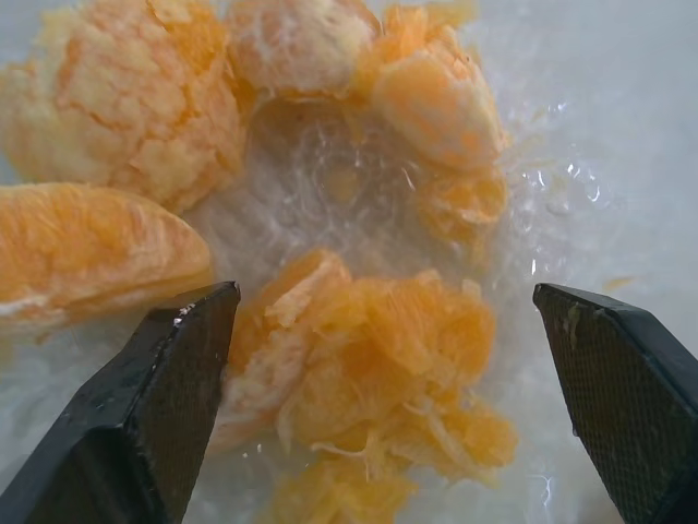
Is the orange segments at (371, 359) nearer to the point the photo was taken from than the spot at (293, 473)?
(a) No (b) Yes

b

